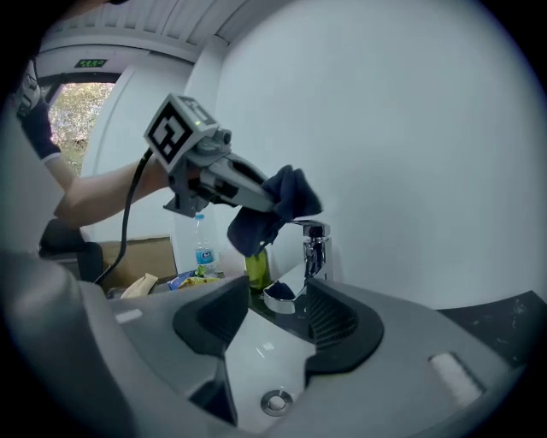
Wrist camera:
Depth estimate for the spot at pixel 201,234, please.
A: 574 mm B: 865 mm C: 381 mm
C
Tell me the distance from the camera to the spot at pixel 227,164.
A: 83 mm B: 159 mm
B
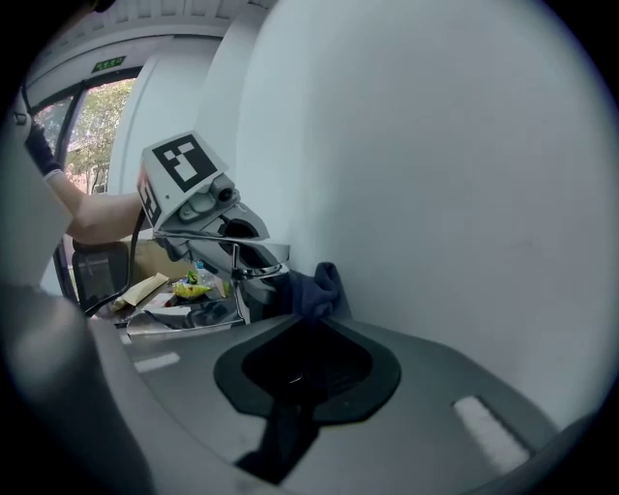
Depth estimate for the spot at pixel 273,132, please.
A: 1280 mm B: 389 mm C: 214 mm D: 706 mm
C
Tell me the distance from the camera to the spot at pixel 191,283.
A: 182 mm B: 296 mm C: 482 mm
B
